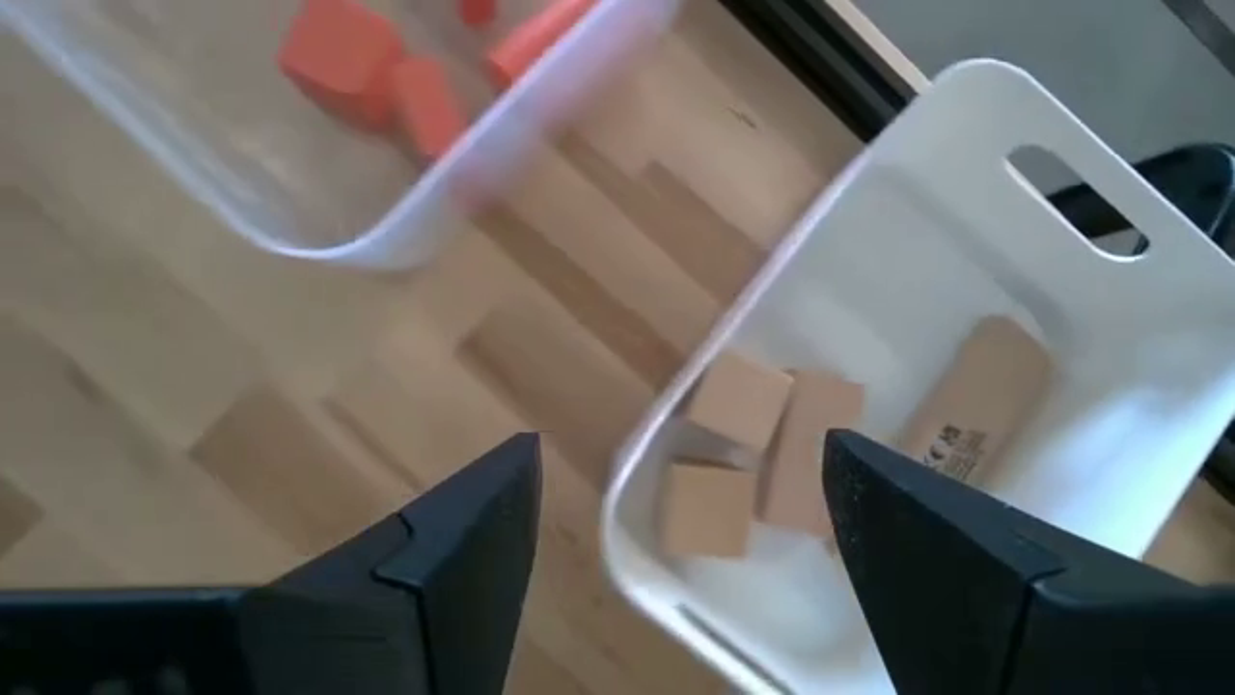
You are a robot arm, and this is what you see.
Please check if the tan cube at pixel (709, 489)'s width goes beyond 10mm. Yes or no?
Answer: yes
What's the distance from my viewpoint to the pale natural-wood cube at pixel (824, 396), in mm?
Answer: 250mm, roughly.
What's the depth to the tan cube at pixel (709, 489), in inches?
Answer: Depth: 8.7in.
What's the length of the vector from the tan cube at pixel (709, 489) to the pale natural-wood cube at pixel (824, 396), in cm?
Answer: ~6.5cm
